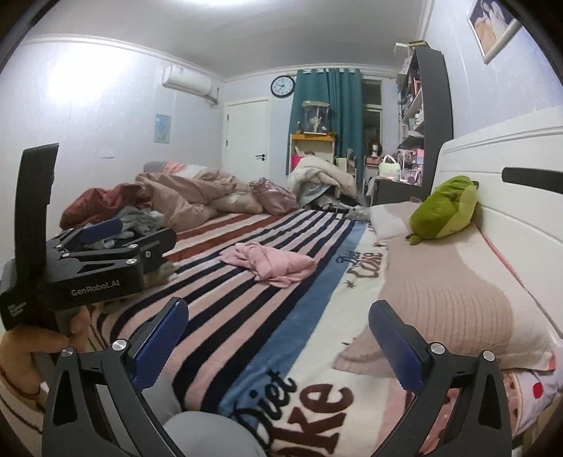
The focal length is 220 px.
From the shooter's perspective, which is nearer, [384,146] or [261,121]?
[384,146]

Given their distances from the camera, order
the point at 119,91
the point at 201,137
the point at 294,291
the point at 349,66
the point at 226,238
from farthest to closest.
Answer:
the point at 201,137 > the point at 349,66 > the point at 119,91 > the point at 226,238 > the point at 294,291

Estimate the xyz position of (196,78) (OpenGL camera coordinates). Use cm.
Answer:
(-122.2, 242.7, -245.6)

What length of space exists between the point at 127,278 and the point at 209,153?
376.8 centimetres

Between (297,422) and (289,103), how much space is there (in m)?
3.648

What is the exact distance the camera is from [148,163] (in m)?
1.296

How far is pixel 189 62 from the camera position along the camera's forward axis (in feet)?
7.596

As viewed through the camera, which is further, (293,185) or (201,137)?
(201,137)

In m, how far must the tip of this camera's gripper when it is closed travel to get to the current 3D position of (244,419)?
0.221

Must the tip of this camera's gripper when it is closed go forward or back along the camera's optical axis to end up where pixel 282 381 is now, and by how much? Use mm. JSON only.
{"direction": "forward", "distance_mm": 141}

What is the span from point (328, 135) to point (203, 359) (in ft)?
9.830

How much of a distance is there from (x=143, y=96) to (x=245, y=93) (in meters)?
1.853

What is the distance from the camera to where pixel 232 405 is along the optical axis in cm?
22.9

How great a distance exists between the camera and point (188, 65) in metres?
2.321

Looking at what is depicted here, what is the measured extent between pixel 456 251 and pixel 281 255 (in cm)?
56.7

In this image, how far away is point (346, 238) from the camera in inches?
37.80

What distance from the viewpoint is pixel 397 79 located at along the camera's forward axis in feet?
5.484

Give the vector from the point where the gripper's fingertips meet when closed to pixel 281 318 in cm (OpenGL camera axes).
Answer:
(0.7, -12.6, -29.0)

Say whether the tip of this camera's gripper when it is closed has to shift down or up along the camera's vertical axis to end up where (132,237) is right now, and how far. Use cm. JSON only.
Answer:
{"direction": "up", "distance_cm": 3.9}

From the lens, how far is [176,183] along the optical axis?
3.061 ft

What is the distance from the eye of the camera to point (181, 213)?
0.908m

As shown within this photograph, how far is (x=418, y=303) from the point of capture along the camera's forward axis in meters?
0.320

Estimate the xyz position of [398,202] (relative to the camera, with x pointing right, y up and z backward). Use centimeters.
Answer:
(89.6, 26.3, -140.3)

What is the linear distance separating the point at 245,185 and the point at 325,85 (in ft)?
7.965

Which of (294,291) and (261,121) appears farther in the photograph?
(261,121)

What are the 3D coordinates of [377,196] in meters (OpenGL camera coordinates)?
(0.746, 0.314, -1.474)

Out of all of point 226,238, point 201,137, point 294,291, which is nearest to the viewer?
point 294,291
